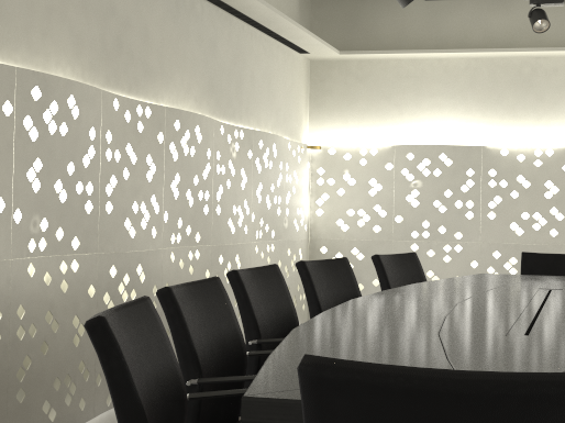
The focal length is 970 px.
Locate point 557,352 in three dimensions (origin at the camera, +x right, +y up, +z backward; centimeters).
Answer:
(57, -29, -197)

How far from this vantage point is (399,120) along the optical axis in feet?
22.1

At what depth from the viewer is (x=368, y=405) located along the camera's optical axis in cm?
118

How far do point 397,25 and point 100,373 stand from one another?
3698 millimetres

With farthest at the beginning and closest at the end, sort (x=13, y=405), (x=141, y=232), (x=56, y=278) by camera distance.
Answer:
(x=141, y=232), (x=56, y=278), (x=13, y=405)

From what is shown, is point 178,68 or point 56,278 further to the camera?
point 178,68

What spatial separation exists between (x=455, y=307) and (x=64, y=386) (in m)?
1.58

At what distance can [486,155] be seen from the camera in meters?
6.42

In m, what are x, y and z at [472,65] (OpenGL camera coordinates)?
(1.30, 1.00, -6.59)

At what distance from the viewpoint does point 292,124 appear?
21.6ft

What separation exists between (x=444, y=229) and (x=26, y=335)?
374 centimetres

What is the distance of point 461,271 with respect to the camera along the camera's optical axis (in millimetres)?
6471

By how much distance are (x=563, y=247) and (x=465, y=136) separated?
1.01 metres

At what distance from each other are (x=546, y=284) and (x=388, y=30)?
3.22 metres

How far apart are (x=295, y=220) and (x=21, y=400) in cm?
332

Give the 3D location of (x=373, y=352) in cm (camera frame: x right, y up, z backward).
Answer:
(18, -28, -196)

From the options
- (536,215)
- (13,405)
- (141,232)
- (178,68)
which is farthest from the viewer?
(536,215)

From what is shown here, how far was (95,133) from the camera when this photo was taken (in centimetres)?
391

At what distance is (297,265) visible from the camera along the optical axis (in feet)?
12.0

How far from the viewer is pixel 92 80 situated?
401cm

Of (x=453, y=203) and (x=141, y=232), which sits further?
(x=453, y=203)

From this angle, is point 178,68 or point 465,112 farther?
point 465,112

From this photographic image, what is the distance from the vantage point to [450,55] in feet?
21.4
